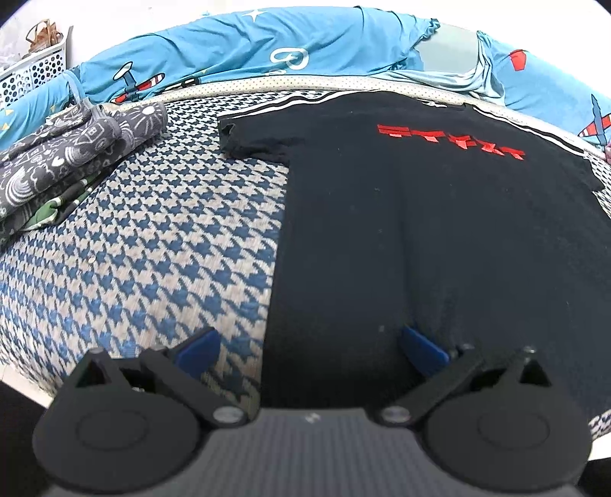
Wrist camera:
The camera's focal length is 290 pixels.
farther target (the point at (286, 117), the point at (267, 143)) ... The point at (286, 117).
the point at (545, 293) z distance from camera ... 0.16 metres.
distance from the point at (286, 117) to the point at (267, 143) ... 0.08 metres.
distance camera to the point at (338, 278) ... 0.17 metres.
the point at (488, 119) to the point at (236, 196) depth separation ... 0.12 metres.
